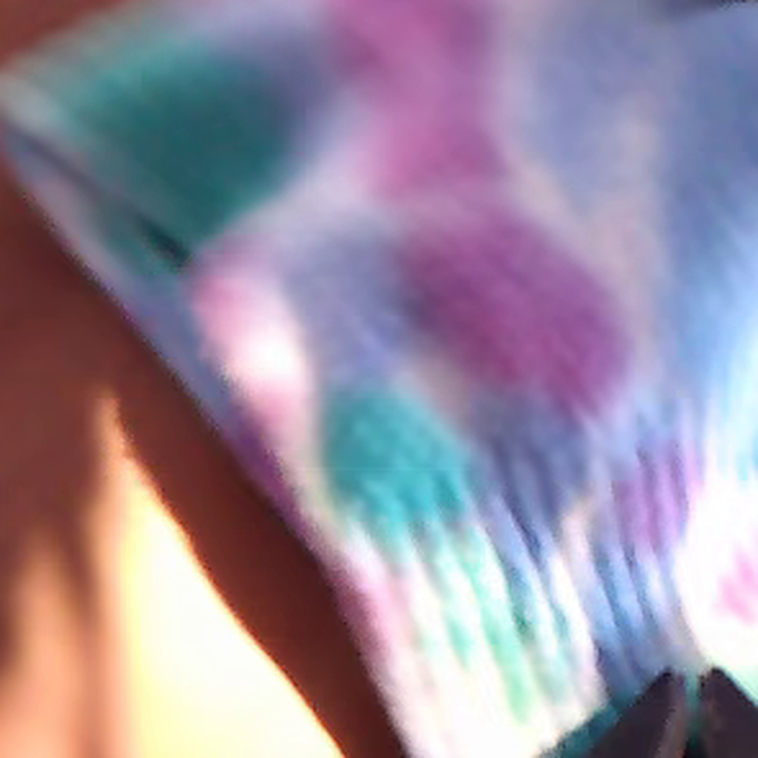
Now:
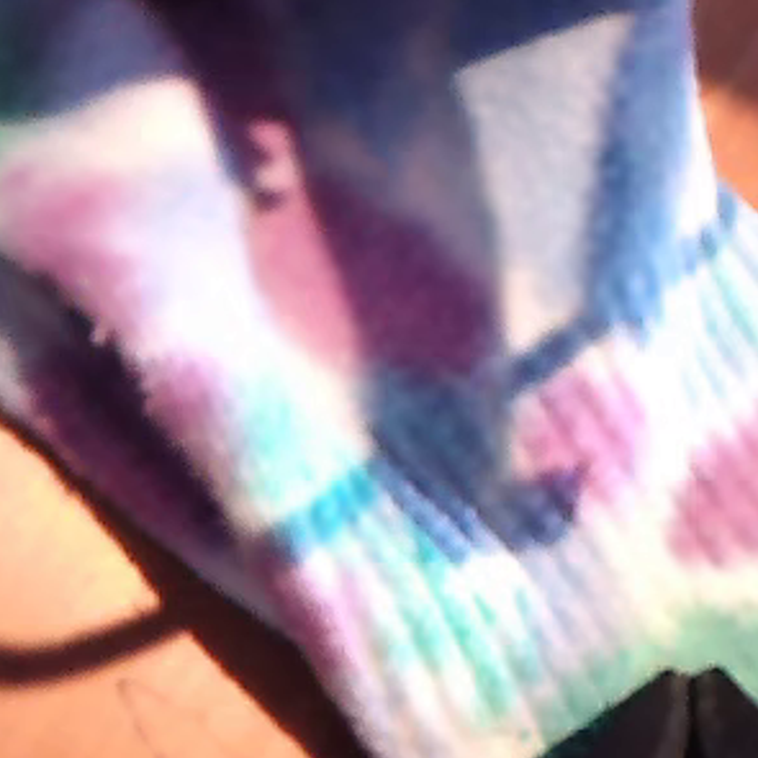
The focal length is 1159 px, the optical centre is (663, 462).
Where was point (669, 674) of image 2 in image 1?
moved
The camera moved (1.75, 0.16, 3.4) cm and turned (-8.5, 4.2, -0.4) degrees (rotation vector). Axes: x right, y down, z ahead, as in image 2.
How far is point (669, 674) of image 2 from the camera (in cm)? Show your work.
In image 1: it moved, so can't triangulate
Depth by eye: about 12.9 cm
